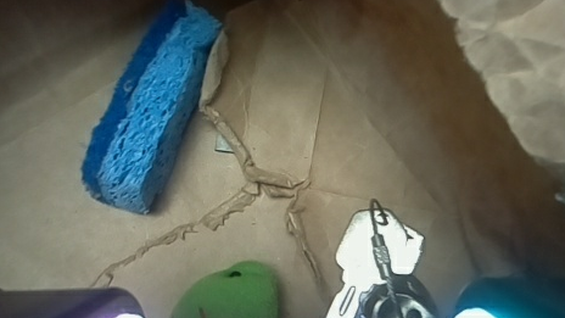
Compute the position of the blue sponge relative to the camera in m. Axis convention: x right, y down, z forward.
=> [-0.045, -0.021, 0.127]
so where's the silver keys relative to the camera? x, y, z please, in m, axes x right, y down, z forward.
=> [0.033, 0.047, 0.148]
